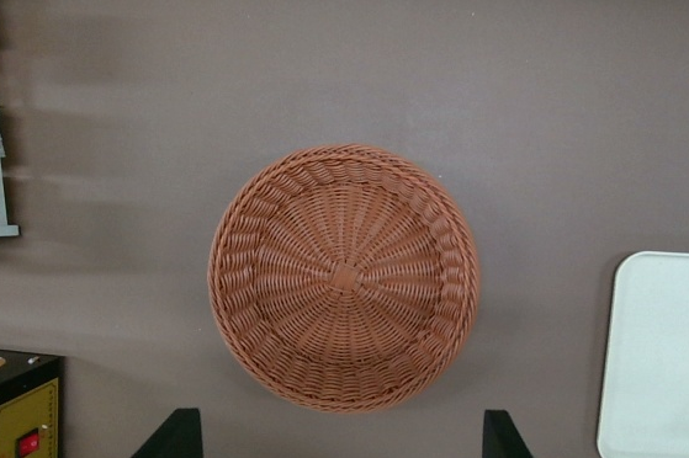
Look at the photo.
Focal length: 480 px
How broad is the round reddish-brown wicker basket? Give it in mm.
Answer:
290 millimeters
